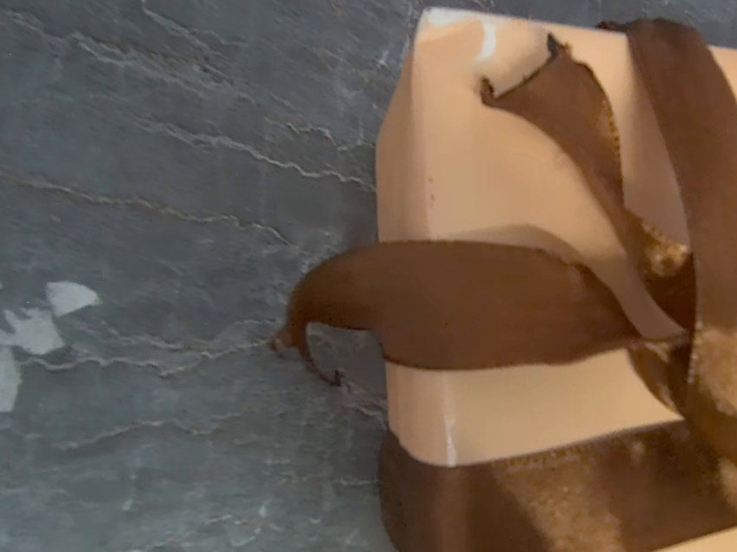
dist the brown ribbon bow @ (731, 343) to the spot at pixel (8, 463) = 15 cm
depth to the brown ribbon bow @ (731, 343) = 8 cm
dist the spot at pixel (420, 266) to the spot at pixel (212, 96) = 9 cm
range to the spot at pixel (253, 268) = 16 cm
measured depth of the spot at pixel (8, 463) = 15 cm
